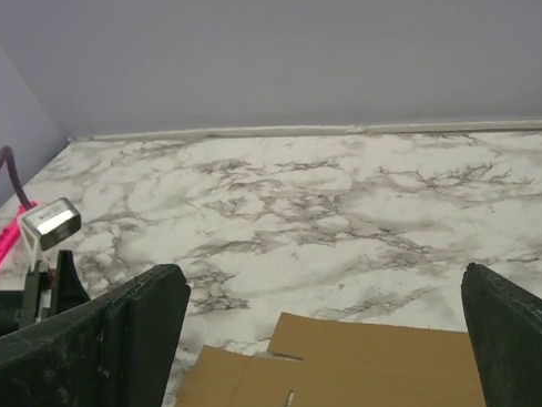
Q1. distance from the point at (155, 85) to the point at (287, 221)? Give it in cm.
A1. Around 39.3 centimetres.

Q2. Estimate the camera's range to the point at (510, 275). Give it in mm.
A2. Roughly 454 millimetres.

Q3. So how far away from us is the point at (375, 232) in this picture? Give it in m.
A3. That's 0.558 metres.

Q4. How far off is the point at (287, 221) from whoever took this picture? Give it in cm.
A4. The depth is 62.5 centimetres.

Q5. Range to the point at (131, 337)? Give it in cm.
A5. Its depth is about 11.5 centimetres.

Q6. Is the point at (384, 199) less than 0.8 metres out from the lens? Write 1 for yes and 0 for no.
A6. 1

